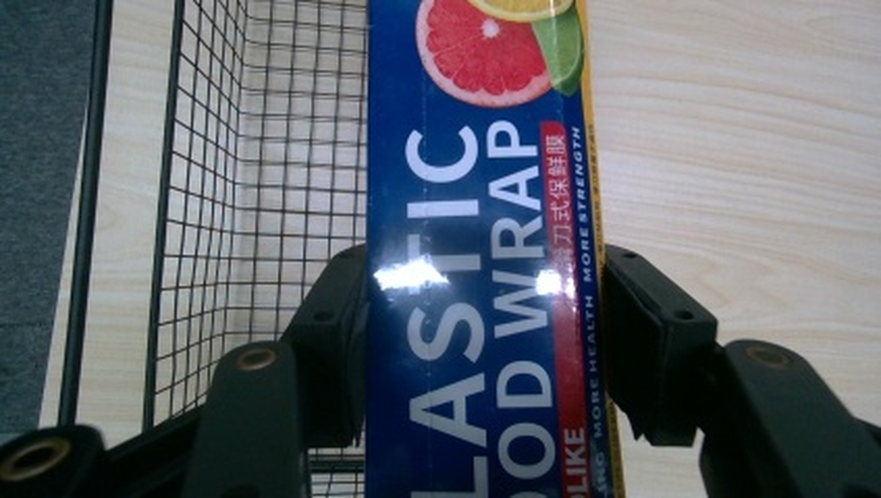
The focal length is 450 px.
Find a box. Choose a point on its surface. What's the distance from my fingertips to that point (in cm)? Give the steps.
Where the fingertips would meet: at (479, 279), depth ≈ 11.4 cm
Box: at (491, 426), depth ≈ 7.0 cm
Forward = object depth − fingertip depth = 7.0 − 11.4 = -4.4 cm
Right of the fingertips ≈ -0.2 cm
Down from the fingertips ≈ 2.0 cm
Total distance = √(forward² + right² + down²) = √((-4.4)² + (-0.2)² + 2.0²) = 4.8 cm
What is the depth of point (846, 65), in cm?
28.9
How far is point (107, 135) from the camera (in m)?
0.235
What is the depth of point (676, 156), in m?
0.272
